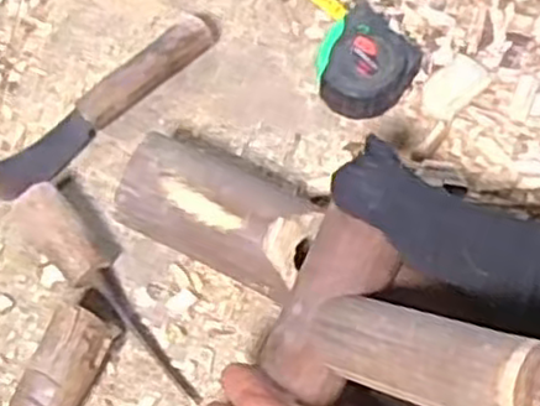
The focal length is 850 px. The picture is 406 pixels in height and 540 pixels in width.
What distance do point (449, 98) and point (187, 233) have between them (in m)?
0.26

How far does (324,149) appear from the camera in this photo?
27.93 inches

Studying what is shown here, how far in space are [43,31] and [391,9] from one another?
304 millimetres

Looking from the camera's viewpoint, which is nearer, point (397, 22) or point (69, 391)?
point (69, 391)

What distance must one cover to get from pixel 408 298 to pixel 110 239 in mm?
241

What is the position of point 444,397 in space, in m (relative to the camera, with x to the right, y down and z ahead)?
(0.098, 0.110, 0.479)

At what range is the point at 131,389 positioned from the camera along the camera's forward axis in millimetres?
635

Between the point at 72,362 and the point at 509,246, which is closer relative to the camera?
the point at 509,246

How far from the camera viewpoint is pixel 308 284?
1.902 ft

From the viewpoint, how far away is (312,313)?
1.859 ft

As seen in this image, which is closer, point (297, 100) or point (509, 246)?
point (509, 246)

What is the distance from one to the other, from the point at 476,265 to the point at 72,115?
351 millimetres

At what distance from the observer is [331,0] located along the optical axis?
0.75m

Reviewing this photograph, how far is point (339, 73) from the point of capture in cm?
69.5

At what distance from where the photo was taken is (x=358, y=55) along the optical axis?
0.70 metres

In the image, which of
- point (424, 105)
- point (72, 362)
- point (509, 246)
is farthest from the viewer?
point (424, 105)

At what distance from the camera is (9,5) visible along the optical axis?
0.76 m

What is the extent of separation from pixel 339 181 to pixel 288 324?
0.337 feet

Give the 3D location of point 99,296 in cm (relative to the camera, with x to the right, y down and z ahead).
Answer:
(-13.3, 7.3, 65.5)

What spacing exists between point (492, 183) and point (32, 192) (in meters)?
0.36

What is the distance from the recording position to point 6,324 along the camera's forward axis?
651 mm

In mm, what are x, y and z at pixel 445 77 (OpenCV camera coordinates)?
(149, -106, 731)

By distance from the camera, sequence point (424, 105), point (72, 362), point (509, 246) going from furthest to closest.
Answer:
point (424, 105)
point (72, 362)
point (509, 246)
